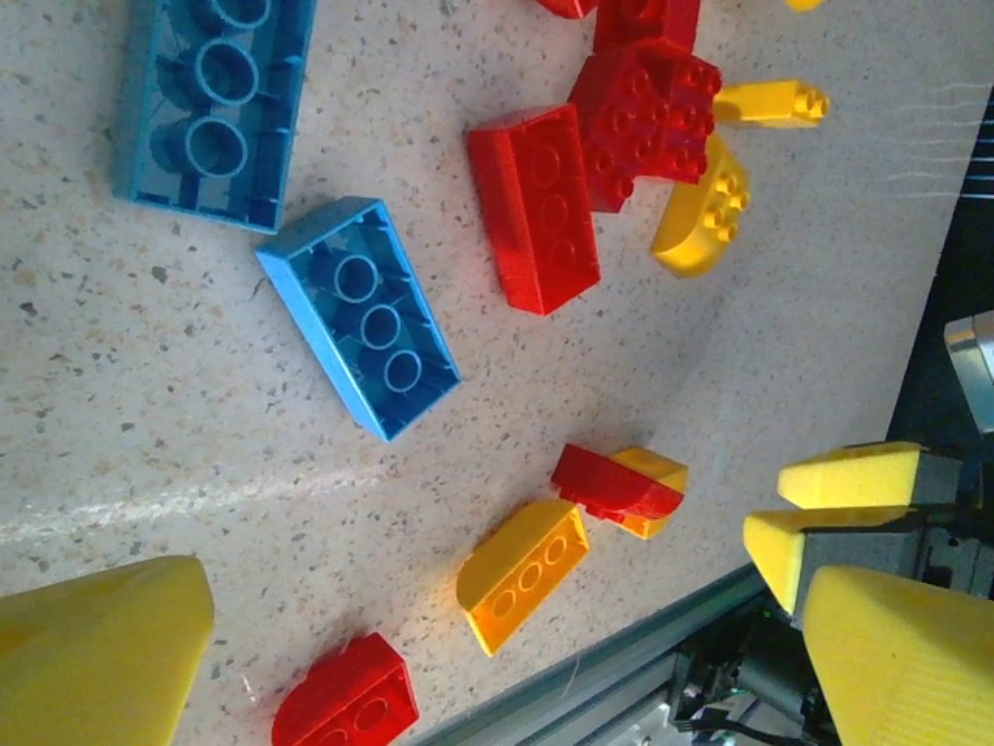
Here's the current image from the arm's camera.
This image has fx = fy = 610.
**Which is safer from a crop that removes the top part of the photo, the orange-yellow lego located at [778, 104] or the blue brick located at [336, 264]?**
the blue brick

**Stretching a string straight from the camera to each, which of the yellow lego located at [519, 566] or the blue brick located at [336, 264] needs less string?**
the blue brick

**Cropping slivers off the image's lower edge, which object is lost sooner, the blue brick located at [336, 264] or the orange-yellow lego located at [778, 104]?**
the blue brick

**To help someone find the blue brick located at [336, 264], should I tell them to look right of the yellow lego located at [519, 566] in the image?**
no

**If someone named the wrong side of the blue brick located at [336, 264] for the orange-yellow lego located at [778, 104] from the camera's view, which side would the error say: left or right?**
left

**Panning a tight window horizontally from the yellow lego located at [519, 566] toward the orange-yellow lego located at [778, 104]: is that a pan to the right or left?**
right

